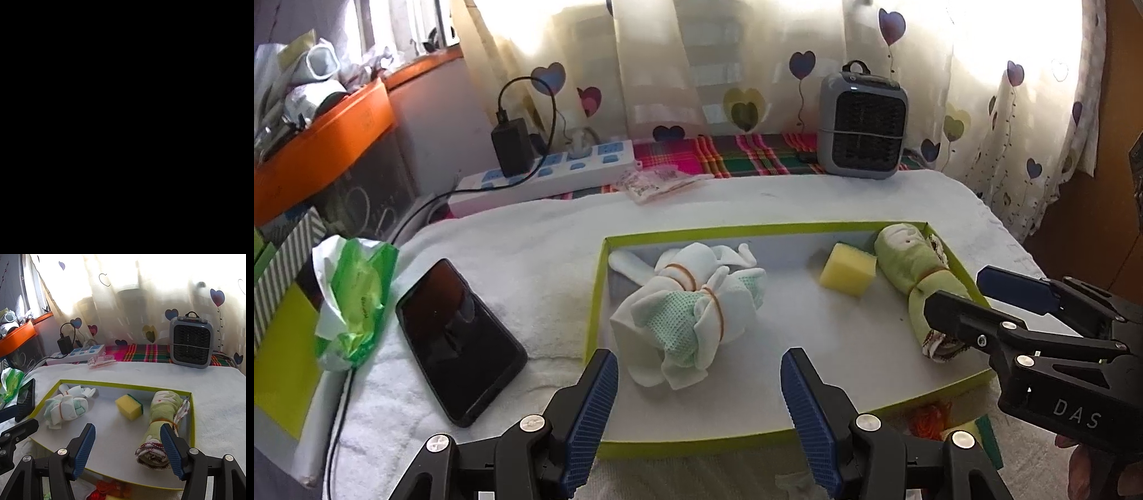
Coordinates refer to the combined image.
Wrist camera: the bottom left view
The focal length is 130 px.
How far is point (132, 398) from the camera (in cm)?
20.2
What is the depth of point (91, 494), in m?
0.115
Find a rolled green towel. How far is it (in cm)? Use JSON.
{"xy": [161, 418], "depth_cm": 15.4}
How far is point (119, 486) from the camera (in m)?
0.124
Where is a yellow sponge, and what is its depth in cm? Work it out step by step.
Position in the image: (128, 406)
Opposite edges: (119, 397), (139, 417)
Span in the image = √((139 - 119)² + (417 - 397)²) = 28 px
Physical span ≈ 4.4 cm
Distance = focal length · physical span / span in the image = 130 · 4.4 / 28 = 20.4 cm
